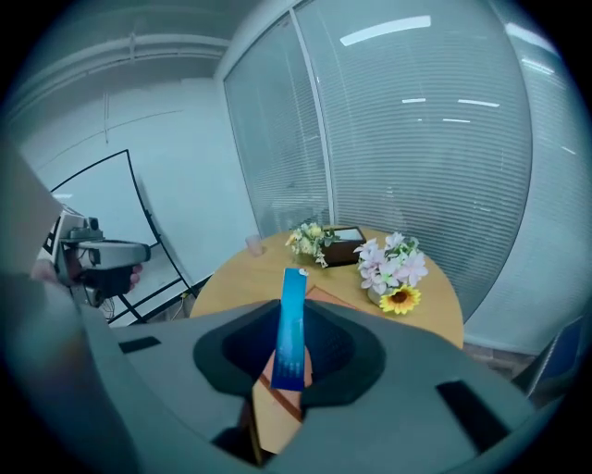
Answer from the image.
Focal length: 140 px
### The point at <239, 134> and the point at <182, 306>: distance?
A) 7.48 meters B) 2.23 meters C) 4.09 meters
B

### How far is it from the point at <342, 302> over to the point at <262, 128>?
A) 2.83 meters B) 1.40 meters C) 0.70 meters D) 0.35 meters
B

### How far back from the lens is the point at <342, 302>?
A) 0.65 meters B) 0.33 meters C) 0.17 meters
B

